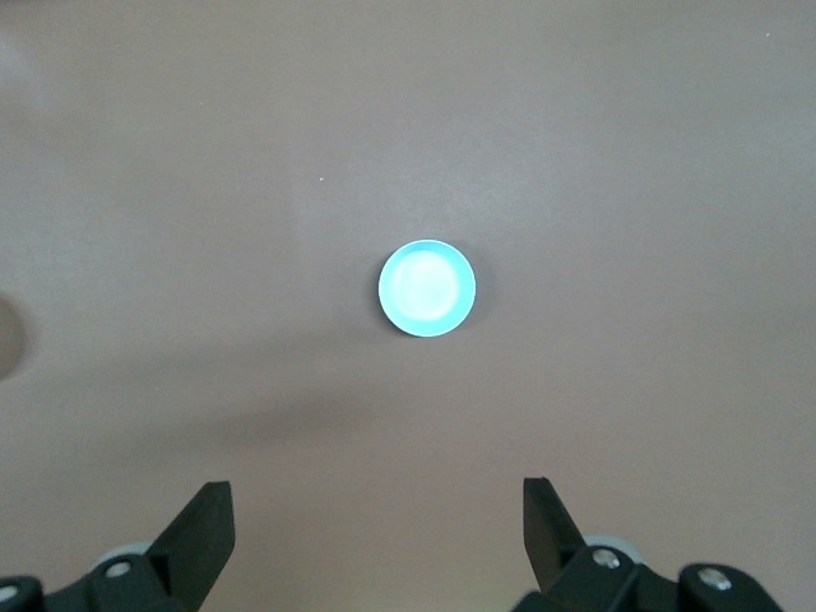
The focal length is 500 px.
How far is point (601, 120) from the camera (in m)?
0.641
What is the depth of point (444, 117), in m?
0.629
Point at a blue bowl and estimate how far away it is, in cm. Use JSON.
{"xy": [426, 279], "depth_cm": 64.1}
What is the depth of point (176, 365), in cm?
64.6
